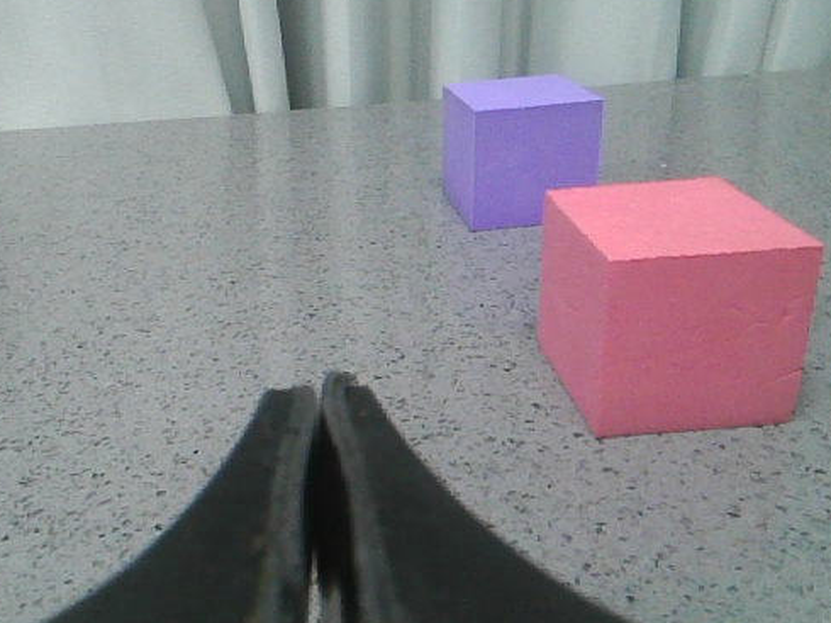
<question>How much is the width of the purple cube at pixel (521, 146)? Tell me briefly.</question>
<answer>The real width of the purple cube at pixel (521, 146) is roughly 7.9 cm.</answer>
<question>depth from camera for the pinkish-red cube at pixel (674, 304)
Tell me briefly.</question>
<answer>Looking through the camera, the pinkish-red cube at pixel (674, 304) is about 23.4 cm away.</answer>
